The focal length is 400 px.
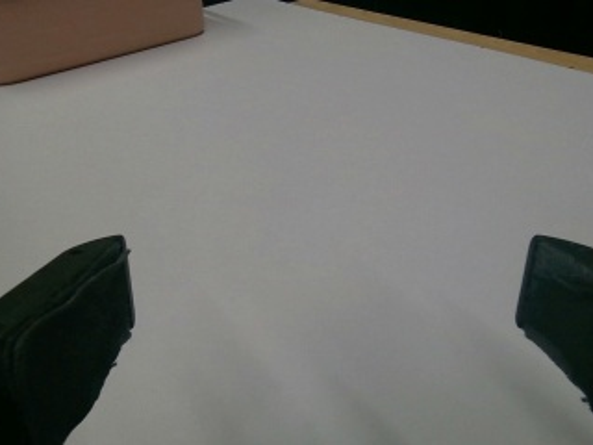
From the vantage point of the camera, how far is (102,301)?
7.5cm

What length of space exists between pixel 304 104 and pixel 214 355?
0.715ft

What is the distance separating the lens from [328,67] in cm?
36.9

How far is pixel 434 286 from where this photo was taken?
16.6 cm

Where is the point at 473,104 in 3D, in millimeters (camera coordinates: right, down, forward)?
(129, -86, 294)

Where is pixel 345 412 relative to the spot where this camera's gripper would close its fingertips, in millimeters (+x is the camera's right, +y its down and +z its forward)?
(8, 54, 16)

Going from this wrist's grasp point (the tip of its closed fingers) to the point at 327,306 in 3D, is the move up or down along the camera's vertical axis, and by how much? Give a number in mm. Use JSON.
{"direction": "down", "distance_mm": 27}

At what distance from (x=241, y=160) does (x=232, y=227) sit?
0.064 meters

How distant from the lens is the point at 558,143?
247 mm

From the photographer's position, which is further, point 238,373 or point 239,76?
point 239,76

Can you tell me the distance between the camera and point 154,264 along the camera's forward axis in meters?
0.187

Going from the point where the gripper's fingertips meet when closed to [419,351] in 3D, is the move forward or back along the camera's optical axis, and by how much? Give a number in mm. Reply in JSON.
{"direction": "forward", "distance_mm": 31}

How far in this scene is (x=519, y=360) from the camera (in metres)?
0.139

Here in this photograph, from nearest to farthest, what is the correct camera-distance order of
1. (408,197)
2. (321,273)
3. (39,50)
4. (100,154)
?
(321,273) → (408,197) → (100,154) → (39,50)

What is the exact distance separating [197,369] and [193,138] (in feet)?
0.587

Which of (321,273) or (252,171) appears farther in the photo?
(252,171)

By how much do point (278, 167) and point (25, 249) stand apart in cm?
14.1

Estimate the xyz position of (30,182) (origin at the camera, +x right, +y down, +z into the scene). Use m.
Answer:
(-0.166, -0.025, 0.248)

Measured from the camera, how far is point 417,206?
0.206 meters

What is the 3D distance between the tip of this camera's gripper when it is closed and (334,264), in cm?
6.8

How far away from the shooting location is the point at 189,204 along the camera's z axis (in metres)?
0.220

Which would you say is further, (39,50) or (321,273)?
(39,50)

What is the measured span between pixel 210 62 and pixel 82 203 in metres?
0.232

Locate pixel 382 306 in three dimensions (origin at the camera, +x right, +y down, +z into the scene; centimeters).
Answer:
(3.4, 3.3, 15.9)

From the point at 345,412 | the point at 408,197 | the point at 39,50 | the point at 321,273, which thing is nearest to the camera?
the point at 345,412

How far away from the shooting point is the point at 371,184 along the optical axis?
0.223 metres

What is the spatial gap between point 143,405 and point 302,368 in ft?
0.182
